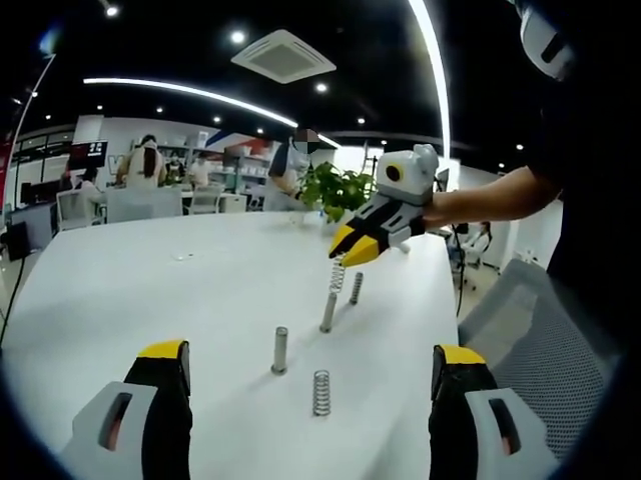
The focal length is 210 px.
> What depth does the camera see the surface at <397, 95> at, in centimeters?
271.6 cm
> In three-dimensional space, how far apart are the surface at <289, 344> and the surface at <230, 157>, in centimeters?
432.5 cm
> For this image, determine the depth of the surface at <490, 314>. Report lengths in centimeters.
26.5 cm
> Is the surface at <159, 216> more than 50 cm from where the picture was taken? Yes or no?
yes
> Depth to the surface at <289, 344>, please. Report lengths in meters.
0.242 m
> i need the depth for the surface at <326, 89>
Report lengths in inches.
119.9 in
